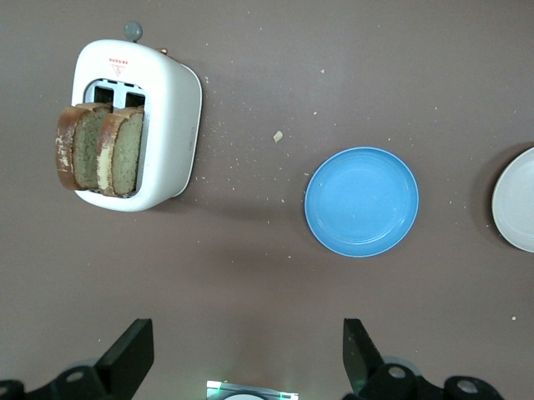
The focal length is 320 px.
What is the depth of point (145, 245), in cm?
62.8
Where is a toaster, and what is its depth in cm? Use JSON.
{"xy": [172, 125], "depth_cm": 43.9}
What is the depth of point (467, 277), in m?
0.61
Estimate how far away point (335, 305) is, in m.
0.64
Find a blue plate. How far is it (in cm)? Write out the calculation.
Position in the image: (361, 201)
Edge pixels: (304, 202), (419, 202)
Apparent span = 419 - 304 = 115 px
True span ~ 20.0 cm
Distance = focal length * true span / apparent span = 320 * 20.0 / 115 = 55.7 cm
